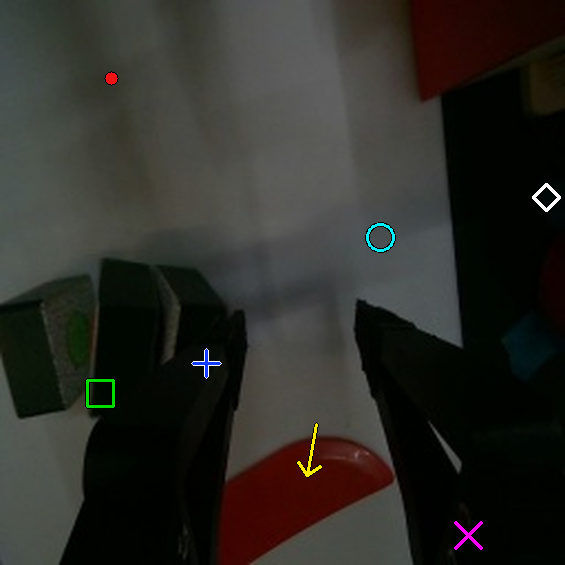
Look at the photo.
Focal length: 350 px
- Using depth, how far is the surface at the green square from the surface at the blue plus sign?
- 6.2 cm
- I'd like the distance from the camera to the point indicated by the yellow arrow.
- 18.7 cm
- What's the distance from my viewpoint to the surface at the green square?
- 13.4 cm
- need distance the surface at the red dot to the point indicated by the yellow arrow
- 17.4 cm
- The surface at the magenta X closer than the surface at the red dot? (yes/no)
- yes
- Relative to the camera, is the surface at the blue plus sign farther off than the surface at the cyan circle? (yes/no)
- no
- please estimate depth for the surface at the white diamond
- 16.3 cm
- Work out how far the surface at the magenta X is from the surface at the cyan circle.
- 10.9 cm
